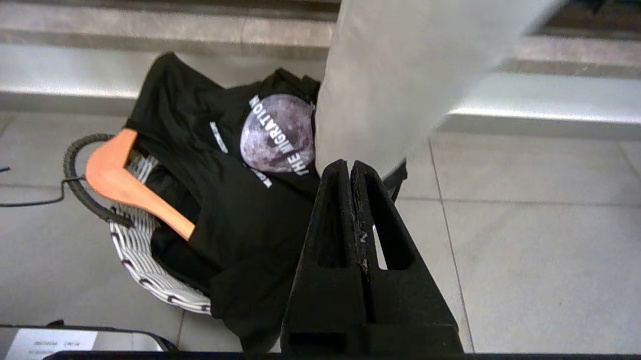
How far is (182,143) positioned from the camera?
0.47 m

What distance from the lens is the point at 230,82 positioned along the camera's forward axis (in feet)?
2.70

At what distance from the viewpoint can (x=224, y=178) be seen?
0.45 meters

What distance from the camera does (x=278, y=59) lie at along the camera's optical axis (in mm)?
754

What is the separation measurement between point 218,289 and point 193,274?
0.07 meters

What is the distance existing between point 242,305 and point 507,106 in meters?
0.85

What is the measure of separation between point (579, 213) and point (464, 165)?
1.000 ft

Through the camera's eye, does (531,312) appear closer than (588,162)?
Yes

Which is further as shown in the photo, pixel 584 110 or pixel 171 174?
pixel 584 110

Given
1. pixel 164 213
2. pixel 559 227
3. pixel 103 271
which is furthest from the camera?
pixel 559 227

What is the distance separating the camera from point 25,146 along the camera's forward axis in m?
0.84

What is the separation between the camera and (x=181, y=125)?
1.581 feet

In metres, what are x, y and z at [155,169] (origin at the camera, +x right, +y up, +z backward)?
(-0.249, 0.016, -0.480)

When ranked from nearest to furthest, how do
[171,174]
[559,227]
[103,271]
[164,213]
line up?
1. [164,213]
2. [171,174]
3. [103,271]
4. [559,227]

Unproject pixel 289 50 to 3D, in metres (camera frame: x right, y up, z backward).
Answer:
(-0.074, 0.287, -0.717)

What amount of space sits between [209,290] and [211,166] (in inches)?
6.66

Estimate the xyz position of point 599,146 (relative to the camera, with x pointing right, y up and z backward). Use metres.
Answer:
(0.801, 0.098, -0.936)

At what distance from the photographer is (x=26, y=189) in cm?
78.2

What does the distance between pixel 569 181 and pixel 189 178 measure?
95.0 centimetres

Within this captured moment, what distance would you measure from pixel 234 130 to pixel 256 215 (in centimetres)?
16.0

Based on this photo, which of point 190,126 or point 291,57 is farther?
point 291,57

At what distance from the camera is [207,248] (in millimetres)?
395

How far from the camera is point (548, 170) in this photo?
887 millimetres
